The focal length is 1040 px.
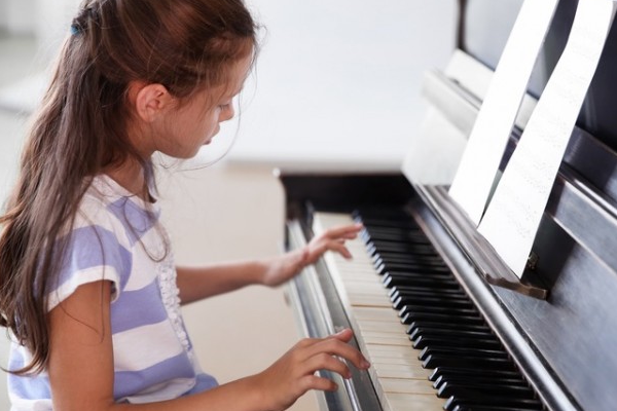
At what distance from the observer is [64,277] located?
49.4 inches

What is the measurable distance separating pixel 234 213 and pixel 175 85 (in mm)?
3191

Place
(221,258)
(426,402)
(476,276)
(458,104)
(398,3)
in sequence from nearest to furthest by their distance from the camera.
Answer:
(426,402)
(476,276)
(458,104)
(221,258)
(398,3)

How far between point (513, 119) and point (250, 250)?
8.60ft

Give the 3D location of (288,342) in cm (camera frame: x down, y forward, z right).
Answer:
(43, 329, -6)

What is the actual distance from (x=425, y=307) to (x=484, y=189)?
0.20 metres

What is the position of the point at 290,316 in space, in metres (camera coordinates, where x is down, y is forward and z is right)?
(0.38, 3.50, -0.06)

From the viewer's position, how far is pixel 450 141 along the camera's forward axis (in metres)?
1.89

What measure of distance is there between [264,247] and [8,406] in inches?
54.6

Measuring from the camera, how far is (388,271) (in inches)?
68.1

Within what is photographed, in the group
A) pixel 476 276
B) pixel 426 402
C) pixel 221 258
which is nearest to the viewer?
pixel 426 402

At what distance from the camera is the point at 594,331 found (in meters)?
1.14

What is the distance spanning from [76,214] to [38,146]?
0.14m

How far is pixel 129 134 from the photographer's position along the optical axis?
1.38m

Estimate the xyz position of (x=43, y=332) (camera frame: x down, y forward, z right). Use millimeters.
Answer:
(151, 1253, -316)

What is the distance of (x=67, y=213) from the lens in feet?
4.23

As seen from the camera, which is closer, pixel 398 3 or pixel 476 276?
pixel 476 276

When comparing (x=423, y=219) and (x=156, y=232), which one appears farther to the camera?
(x=423, y=219)

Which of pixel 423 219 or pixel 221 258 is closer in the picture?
pixel 423 219

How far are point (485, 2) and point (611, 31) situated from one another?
71 centimetres

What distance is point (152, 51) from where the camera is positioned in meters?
1.31

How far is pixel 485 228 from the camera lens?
145cm

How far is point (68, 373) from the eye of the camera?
48.8 inches
